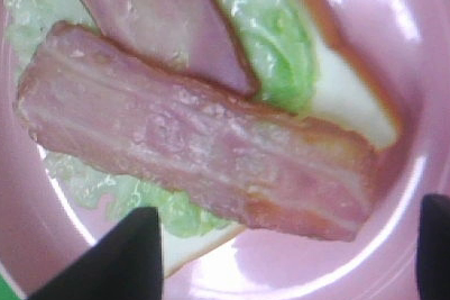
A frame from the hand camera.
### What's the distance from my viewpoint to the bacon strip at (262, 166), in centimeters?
19.3

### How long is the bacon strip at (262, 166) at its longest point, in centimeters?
13.2

